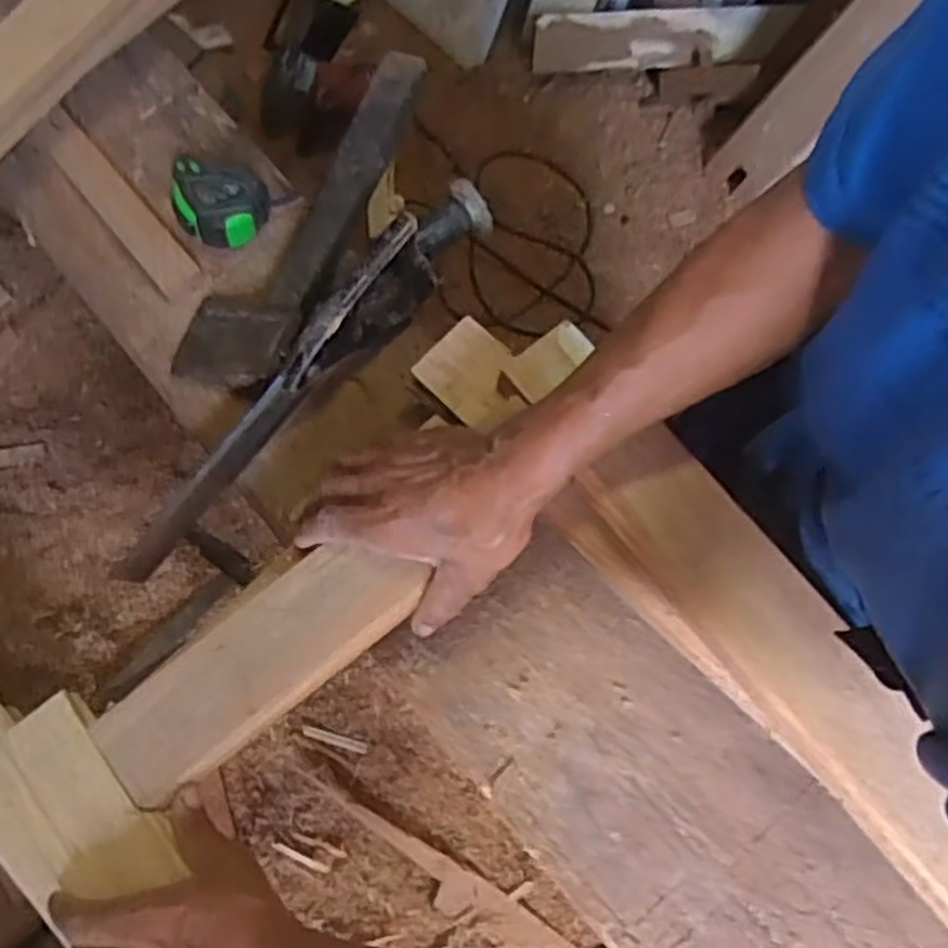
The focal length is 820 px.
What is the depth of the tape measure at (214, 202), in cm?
69.1
